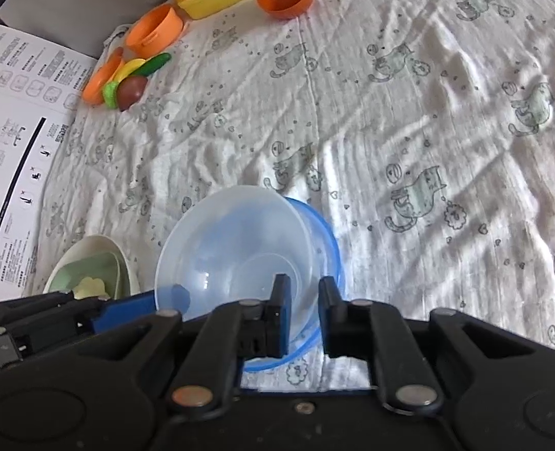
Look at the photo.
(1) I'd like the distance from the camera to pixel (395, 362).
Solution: 6.7 centimetres
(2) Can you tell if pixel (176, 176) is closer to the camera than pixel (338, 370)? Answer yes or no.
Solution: no
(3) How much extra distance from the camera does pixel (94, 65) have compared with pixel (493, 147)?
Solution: 51.1 centimetres
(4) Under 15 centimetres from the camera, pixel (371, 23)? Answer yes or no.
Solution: no
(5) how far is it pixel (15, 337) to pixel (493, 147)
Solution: 29.3 centimetres
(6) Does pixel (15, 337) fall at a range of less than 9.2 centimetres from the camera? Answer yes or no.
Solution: no
